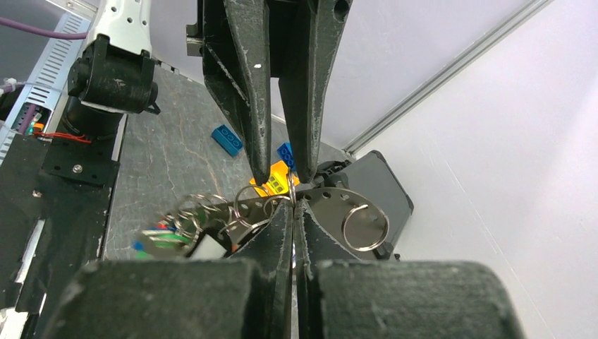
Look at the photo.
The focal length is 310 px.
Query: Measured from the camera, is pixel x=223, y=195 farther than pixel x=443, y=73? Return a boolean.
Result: false
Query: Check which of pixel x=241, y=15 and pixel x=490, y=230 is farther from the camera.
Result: pixel x=490, y=230
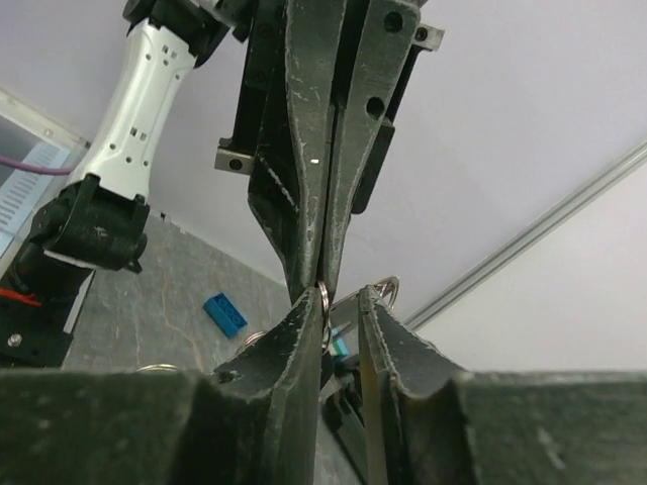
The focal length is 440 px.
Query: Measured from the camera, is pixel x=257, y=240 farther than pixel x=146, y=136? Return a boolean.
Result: true
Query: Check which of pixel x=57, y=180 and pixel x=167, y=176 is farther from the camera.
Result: pixel x=167, y=176
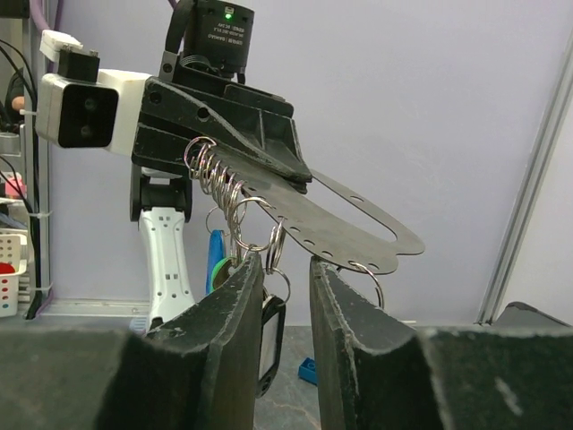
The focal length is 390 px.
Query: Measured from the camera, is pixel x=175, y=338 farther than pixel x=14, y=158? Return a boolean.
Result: false
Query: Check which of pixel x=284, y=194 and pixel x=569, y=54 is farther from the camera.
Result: pixel x=569, y=54
